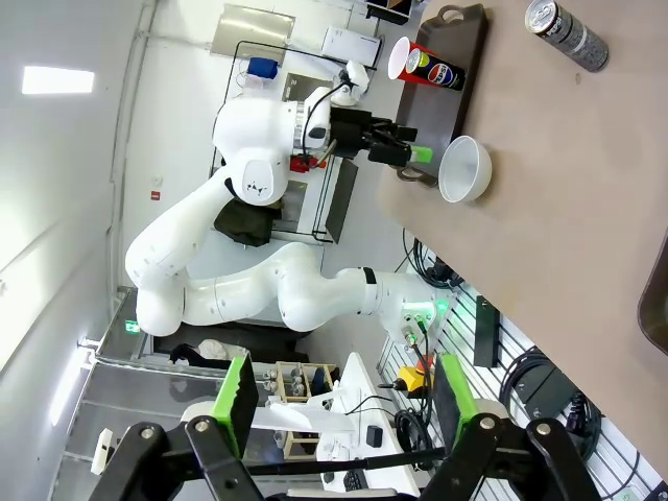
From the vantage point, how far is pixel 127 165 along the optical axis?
371.7 cm

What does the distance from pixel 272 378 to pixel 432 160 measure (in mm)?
3055

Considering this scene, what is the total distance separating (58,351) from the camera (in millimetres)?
2661

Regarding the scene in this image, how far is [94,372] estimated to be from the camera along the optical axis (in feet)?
10.018

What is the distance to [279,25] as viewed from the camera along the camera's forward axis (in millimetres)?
3286

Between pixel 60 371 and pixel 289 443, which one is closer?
pixel 289 443

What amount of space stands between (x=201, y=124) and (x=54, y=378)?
2.897m

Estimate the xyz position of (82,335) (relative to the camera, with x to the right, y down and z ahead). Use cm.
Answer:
(-250.8, 76.8, 313.4)

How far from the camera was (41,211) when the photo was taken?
7.476 ft

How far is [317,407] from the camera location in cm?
116.0

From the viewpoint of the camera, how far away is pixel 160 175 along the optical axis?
381.4cm

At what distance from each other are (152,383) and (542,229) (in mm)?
3676

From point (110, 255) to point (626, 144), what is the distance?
4.447 meters

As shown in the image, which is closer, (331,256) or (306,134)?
(306,134)

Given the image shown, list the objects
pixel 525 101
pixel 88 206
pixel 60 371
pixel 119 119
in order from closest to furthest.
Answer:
pixel 525 101 → pixel 60 371 → pixel 88 206 → pixel 119 119

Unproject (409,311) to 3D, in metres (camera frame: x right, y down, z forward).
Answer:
(0.182, 0.129, 0.904)

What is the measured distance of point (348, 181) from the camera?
402.3 centimetres

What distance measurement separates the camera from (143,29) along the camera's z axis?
10.222 ft

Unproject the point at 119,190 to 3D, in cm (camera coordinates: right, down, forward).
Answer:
(-240.1, -75.7, 370.6)

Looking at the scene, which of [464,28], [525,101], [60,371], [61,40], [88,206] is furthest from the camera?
[88,206]

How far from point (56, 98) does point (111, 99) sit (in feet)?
3.262

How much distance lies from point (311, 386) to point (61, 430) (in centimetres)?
245.7

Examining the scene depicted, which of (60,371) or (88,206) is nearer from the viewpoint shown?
(60,371)
